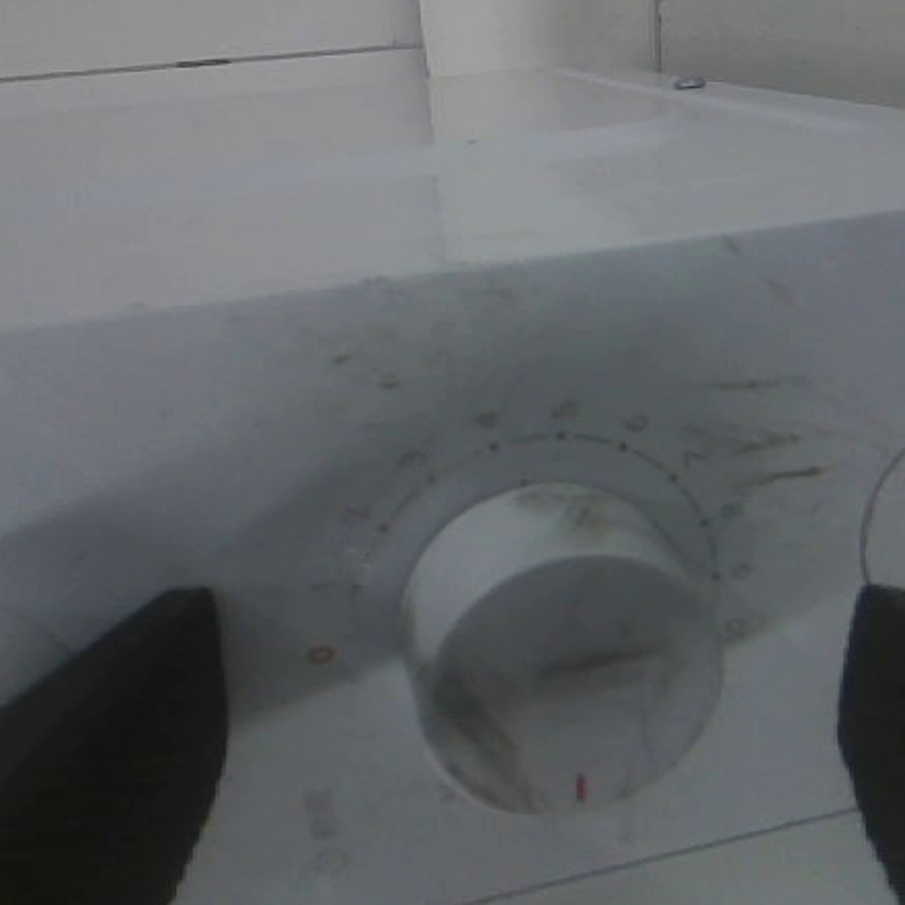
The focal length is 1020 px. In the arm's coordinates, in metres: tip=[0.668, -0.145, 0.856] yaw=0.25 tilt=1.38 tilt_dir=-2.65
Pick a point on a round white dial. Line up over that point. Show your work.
Round white dial: at (563, 633)
Going straight down, the gripper lands at: (527, 663)
Gap right in the image ≈ 0.002 m
Gap up in the image ≈ 0.007 m
Image right, in the arm's axes = (cos(yaw), sin(yaw)) = (cos(0.25), sin(0.25)) = (0.969, 0.247)
Image up, in the arm's axes = (-sin(yaw), cos(yaw)) = (-0.247, 0.969)
Move = gap right * image right + gap up * image up = 0.002 * (0.969, 0.247) + 0.007 * (-0.247, 0.969) = (0.000, 0.007) m
Goal = tip + move = (0.668, -0.145) + (0.000, 0.007) = (0.668, -0.138) m
Distance to move = sqrt(0.000^2 + 0.007^2) = 0.007 m
Lined up already (within 0.02 m)? 0.007 < 0.02, so yes
